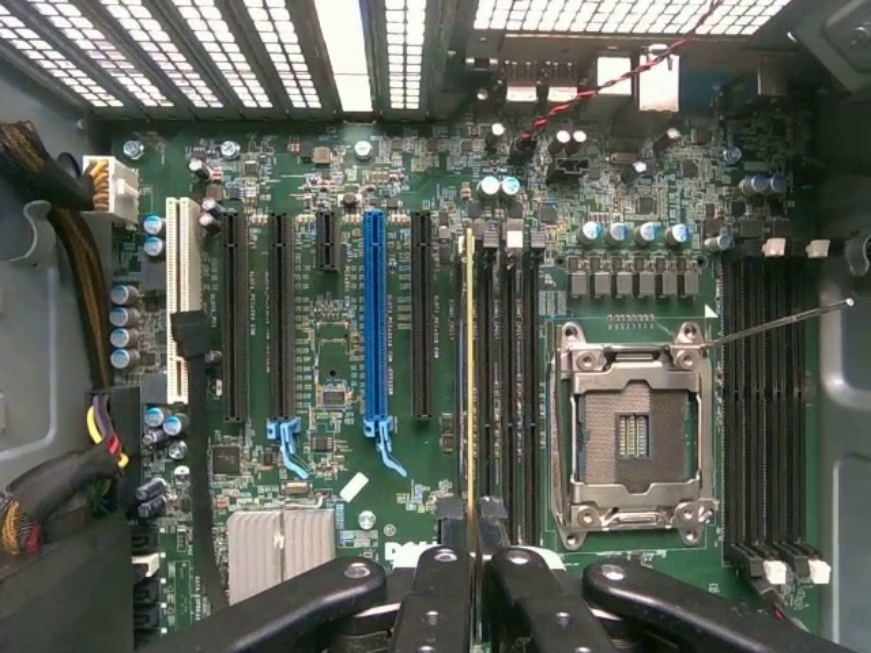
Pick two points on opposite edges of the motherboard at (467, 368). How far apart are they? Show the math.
Physical size: about 32.1 cm
Edge pixels: (119, 379), (814, 359)
Apparent size = sqrt((814 - 119)^2 + (379 - 359)^2) = 695 px
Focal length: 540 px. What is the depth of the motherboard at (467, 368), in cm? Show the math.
Distance = focal length * physical size / apparent size = 540 * 32.1 / 695 = 24.9 cm
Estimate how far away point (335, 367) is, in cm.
24.0
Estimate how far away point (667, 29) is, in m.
0.207
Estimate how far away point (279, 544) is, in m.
0.230
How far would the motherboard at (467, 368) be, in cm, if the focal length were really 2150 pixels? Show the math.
Distance = focal length * physical size / apparent size = 2150 * 32.1 / 695 = 99.3 cm
